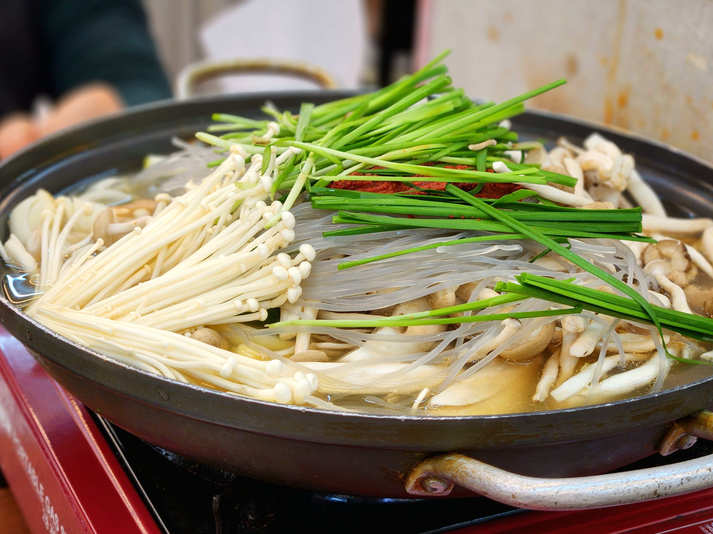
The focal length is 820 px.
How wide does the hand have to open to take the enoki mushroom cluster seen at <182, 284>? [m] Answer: 0.074
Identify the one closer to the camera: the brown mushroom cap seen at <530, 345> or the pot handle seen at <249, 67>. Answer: brown mushroom cap
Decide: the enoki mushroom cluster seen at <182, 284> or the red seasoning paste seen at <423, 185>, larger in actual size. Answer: enoki mushroom cluster
